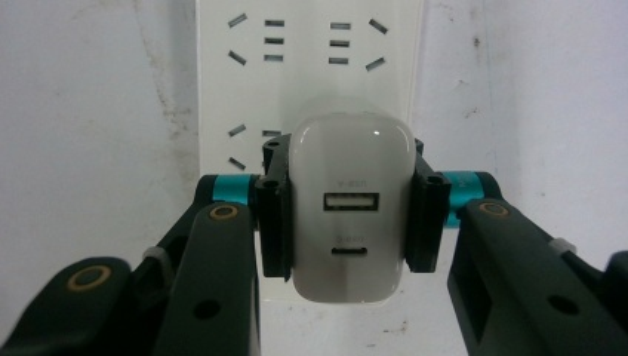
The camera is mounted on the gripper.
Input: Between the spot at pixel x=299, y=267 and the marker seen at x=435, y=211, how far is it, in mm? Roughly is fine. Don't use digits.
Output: not in this picture
